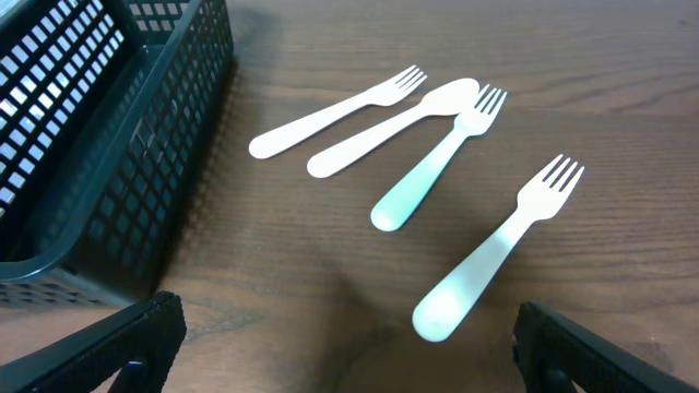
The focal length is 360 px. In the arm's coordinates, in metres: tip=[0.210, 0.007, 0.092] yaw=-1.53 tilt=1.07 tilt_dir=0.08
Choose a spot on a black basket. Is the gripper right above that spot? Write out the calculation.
Black basket: pixel (115, 66)
Going straight down, the gripper lands at: (358, 386)
Offset right in the image ≈ -0.221 m
Offset up in the image ≈ 0.257 m
Image right, in the arm's axes = (cos(yaw), sin(yaw)) = (cos(-1.53), sin(-1.53)) = (0.041, -0.999)
Image up, in the arm's axes = (-sin(yaw), cos(yaw)) = (0.999, 0.041)
Move = offset right × image right + offset up × image up = -0.221 × (0.041, -0.999) + 0.257 × (0.999, 0.041) = (0.248, 0.231) m
New position = tip + move = (0.210, 0.007) + (0.248, 0.231) = (0.458, 0.238) m
Distance to move = √(0.248² + 0.231²) = 0.339 m
Lined up (within 0.02 m)? 0.339 ≥ 0.02, so no
